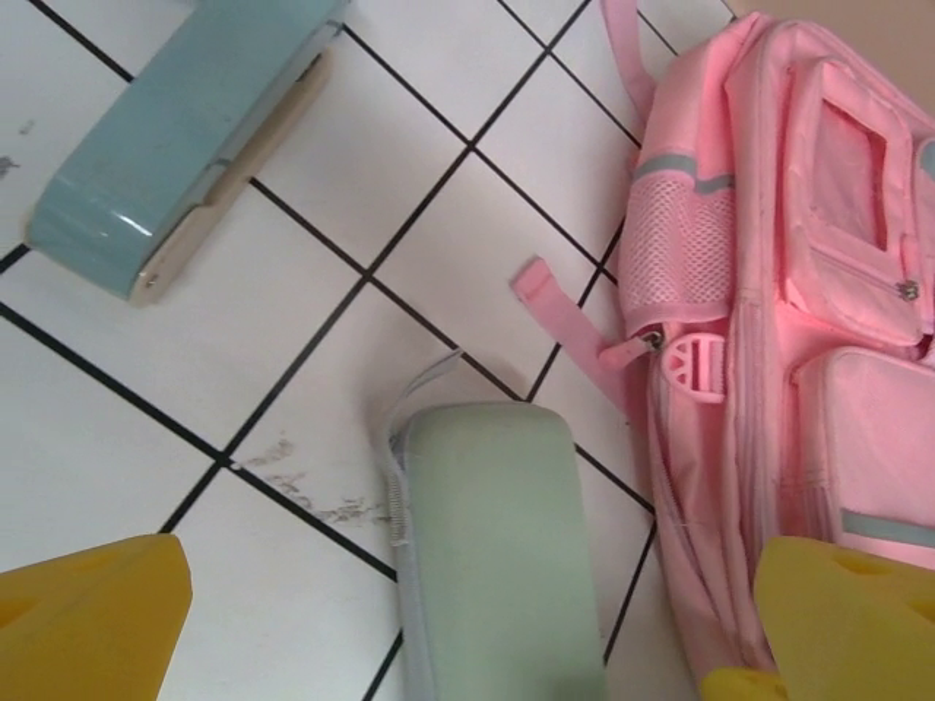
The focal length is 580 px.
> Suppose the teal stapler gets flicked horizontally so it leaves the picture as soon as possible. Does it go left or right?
Left.
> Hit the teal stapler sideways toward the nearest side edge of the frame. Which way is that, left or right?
Left.
